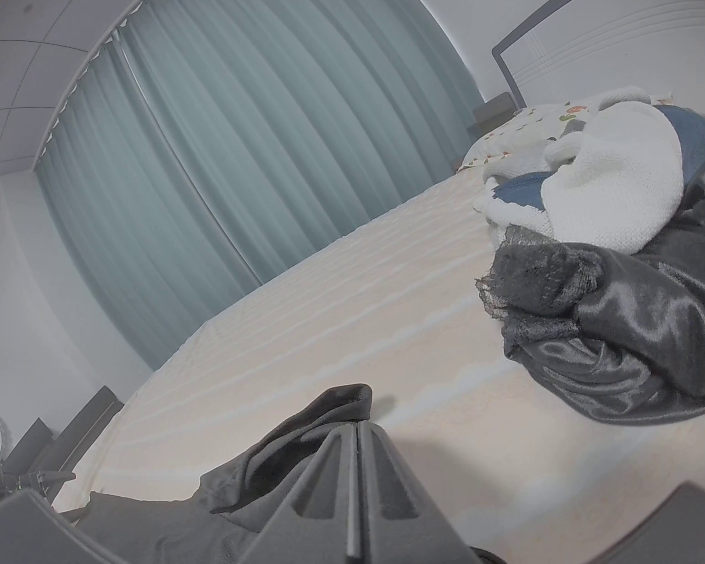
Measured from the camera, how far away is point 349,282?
412 mm

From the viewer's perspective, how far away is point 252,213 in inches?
50.38

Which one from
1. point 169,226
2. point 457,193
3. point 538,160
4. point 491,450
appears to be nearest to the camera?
point 491,450

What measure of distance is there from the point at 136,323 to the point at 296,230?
168.1 centimetres

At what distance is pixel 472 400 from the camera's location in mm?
115

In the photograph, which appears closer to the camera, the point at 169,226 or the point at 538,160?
the point at 538,160

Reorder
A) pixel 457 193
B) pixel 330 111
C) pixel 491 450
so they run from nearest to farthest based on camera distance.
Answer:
pixel 491 450 → pixel 457 193 → pixel 330 111

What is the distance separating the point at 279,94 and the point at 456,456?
59.49 inches

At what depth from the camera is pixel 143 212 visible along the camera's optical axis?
1.262m

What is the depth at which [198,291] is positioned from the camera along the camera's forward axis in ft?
4.780

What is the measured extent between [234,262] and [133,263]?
35.74 inches

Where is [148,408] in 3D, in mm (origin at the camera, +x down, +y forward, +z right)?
(308, 430, -518)

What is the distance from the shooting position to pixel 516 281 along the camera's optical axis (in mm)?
101

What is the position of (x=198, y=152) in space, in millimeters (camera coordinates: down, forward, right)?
(-773, 1148, -885)

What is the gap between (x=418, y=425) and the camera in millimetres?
119

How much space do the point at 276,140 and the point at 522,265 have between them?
4.515 ft

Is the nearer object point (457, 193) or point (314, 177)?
point (457, 193)

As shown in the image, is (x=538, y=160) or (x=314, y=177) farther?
(x=314, y=177)

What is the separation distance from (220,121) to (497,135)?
1354mm

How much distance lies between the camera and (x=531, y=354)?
98 mm

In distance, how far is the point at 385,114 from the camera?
111.8cm

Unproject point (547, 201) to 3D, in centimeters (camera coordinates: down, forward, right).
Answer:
(-5.2, 11.9, 12.0)

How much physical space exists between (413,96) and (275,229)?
3.513 ft
